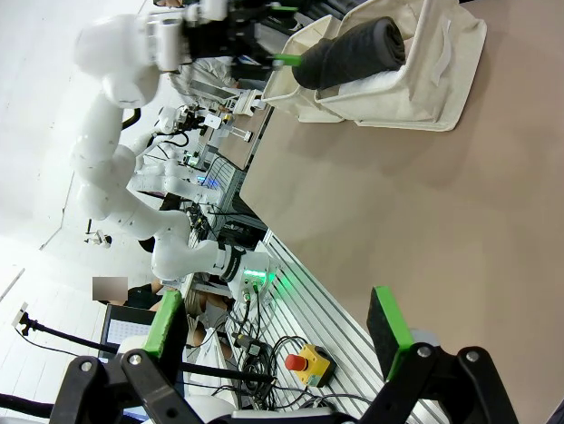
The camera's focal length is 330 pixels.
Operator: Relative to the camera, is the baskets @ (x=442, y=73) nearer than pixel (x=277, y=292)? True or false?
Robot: True.
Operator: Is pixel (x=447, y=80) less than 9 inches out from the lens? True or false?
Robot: False.
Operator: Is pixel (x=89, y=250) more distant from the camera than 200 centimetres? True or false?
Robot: True.
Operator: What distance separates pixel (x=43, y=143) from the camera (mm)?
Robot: 3503 millimetres.
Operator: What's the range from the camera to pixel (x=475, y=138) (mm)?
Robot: 394 millimetres.
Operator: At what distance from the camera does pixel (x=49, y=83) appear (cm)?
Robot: 331.6 centimetres.
